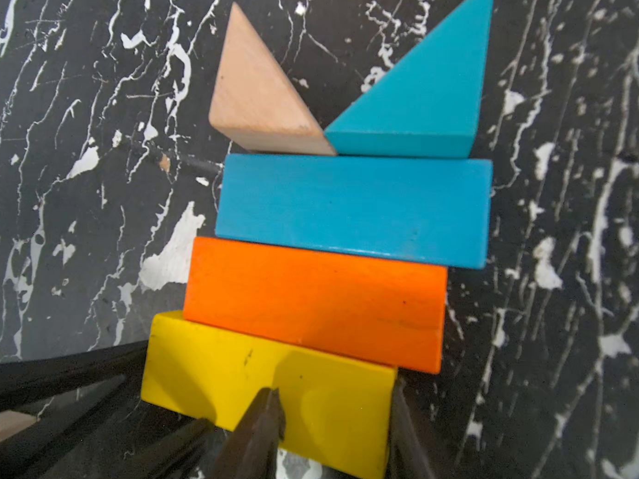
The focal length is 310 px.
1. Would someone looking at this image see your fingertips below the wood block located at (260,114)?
Yes.
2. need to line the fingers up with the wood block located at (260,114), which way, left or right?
left
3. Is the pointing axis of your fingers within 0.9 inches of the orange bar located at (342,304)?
no
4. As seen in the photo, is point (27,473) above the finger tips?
No.
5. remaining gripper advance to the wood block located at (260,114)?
That'd be 0.9 inches.
